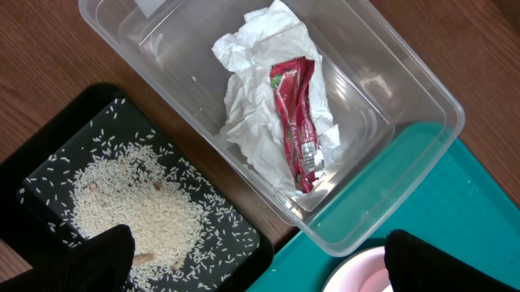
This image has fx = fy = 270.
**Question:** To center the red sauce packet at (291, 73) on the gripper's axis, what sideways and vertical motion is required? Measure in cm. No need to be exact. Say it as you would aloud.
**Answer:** right by three centimetres and up by two centimetres

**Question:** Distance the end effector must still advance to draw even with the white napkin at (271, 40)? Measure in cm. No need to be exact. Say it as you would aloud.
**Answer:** twenty-four centimetres

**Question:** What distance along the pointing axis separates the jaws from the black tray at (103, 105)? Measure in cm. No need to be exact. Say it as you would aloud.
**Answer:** twenty-two centimetres

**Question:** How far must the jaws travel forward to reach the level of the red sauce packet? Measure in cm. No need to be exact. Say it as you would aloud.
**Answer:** twenty-one centimetres

